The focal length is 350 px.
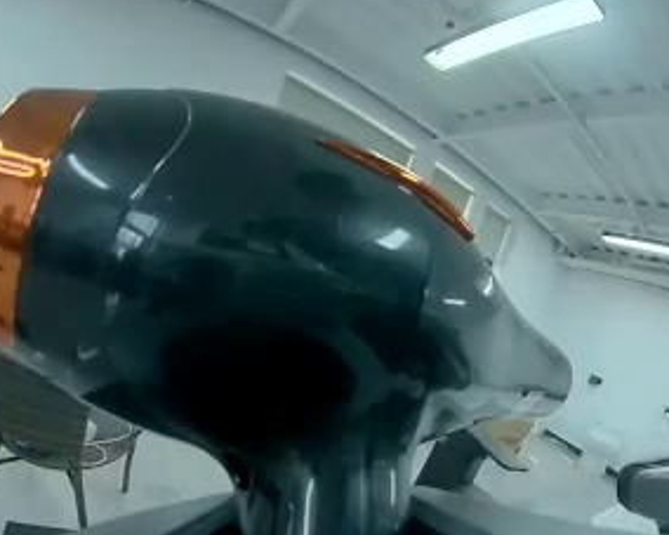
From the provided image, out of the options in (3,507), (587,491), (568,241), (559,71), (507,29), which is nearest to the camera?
(3,507)

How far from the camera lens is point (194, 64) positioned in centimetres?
258.1

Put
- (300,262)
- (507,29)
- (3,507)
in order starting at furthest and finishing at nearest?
(507,29), (3,507), (300,262)

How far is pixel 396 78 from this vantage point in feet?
10.372

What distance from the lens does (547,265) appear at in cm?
498.3

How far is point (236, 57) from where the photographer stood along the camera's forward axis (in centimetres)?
273.7

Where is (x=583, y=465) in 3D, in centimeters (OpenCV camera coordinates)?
(303.7, 225.6, 341.3)

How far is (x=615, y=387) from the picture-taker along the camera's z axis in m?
3.890

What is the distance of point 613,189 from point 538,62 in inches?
81.28

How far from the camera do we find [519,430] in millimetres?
2807

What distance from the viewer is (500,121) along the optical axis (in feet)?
9.745

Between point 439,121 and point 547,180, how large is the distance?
1481mm

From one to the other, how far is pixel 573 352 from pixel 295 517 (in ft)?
18.866

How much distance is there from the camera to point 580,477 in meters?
3.099

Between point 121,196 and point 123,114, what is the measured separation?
0.070 feet

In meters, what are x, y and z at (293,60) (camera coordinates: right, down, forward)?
(-0.339, -1.846, 2.982)

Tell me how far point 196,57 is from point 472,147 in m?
2.777

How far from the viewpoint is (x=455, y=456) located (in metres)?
0.325

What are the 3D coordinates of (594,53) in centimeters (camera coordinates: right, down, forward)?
(160.6, -137.0, 183.3)

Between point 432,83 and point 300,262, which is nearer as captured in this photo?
point 300,262

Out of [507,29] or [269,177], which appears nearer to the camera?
[269,177]

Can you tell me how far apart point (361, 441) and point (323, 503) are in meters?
0.015
